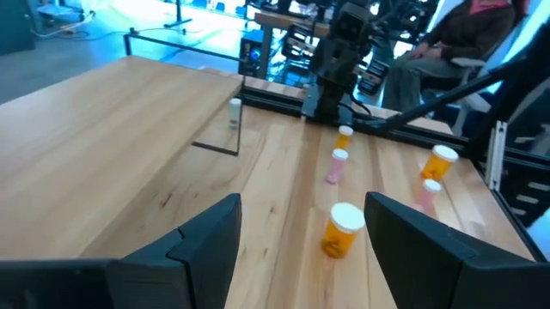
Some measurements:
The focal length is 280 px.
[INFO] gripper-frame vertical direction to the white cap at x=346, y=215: Down.
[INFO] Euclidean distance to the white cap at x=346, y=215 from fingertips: 10.5 inches.
